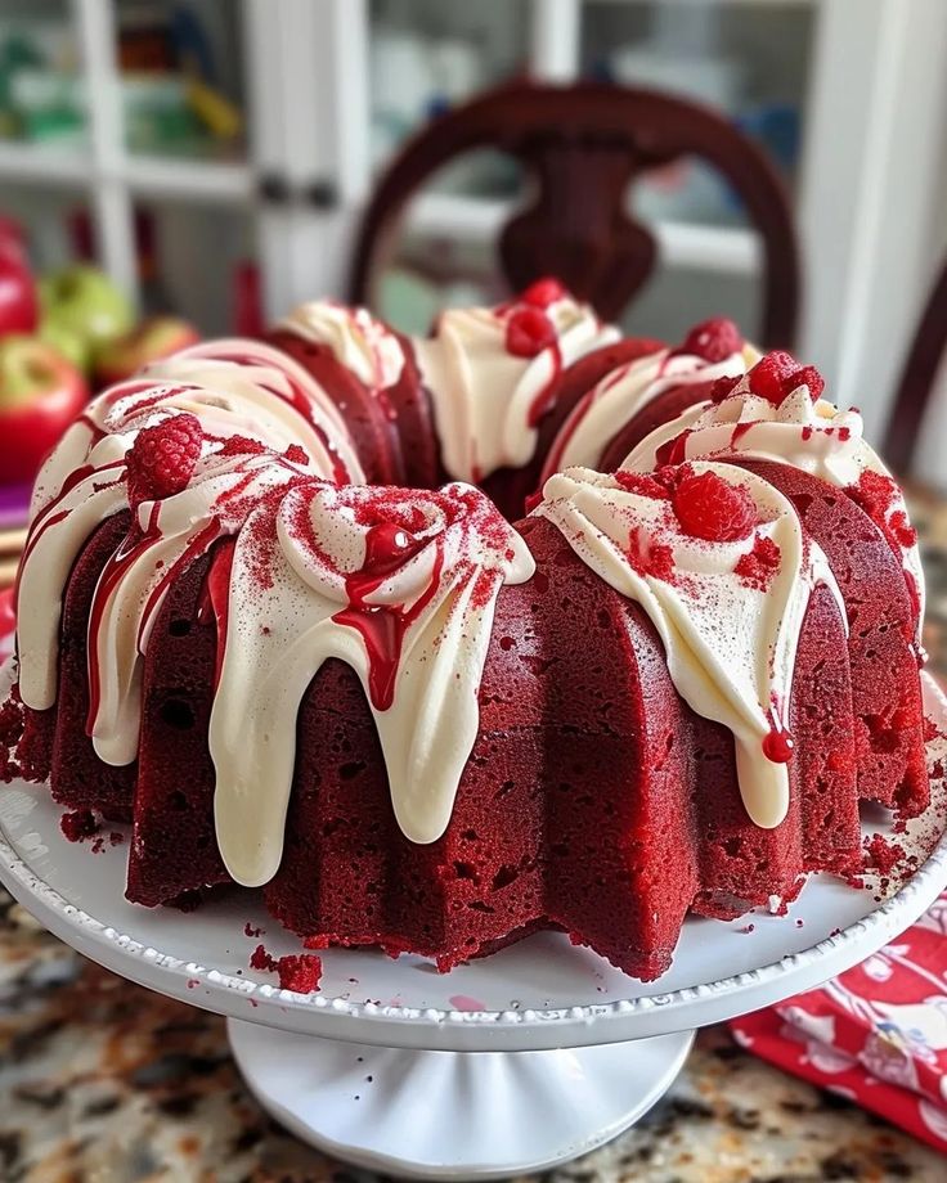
camera distance: the spot at pixel (835, 902) less than the red apple located at (142, 347)?

yes

How far from the camera would you say the spot at pixel (327, 181) is? [millimeters] No need to be exact. Write numbers in words.

one thousand two hundred twelve millimetres

Estimate how far from the lens the spot at pixel (604, 774) is. [millimeters] No need to be exact. Write numbers in words.

five hundred eighty-six millimetres

From where this photo was taken, how far away is the spot at pixel (818, 707)? [millimeters] No need to be exact. Write numbers in words.

six hundred ten millimetres

What is the direct line distance between the spot at pixel (327, 181) and the red apple located at (142, 347)? [millimeters] No need to be exact. Write numbers in words.

one hundred ninety-six millimetres

